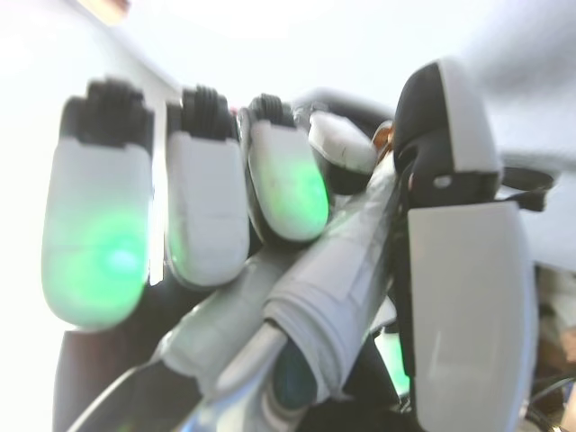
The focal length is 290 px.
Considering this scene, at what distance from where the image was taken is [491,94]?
0.606 ft

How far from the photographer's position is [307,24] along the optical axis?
18.6 centimetres

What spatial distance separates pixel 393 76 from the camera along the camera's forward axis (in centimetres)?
20.6

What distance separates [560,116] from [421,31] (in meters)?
0.112

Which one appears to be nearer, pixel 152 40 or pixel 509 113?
pixel 509 113

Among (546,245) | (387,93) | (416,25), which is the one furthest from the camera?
(546,245)

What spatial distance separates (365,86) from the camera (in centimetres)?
22.8

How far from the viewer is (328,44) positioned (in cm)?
19.8

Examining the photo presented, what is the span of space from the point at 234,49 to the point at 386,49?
5.16 inches

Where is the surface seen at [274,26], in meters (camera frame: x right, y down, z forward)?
(-0.010, -0.146, 0.198)

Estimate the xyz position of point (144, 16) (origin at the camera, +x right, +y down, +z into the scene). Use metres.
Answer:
(-0.125, -0.186, 0.236)

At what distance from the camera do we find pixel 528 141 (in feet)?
0.709

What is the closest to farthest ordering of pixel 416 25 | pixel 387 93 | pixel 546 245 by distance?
pixel 416 25
pixel 387 93
pixel 546 245

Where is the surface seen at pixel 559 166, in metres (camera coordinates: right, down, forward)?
(0.229, -0.055, 0.230)

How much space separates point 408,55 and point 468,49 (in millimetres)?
36

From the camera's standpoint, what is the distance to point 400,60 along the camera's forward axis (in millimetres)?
188

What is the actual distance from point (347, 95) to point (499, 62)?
117 mm

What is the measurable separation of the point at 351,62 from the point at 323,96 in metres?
0.060

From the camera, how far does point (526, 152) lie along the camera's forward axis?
0.230m

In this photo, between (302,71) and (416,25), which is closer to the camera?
(416,25)

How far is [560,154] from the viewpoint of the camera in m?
0.215

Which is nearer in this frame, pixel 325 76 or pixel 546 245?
pixel 325 76

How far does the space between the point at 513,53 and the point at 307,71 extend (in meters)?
0.144
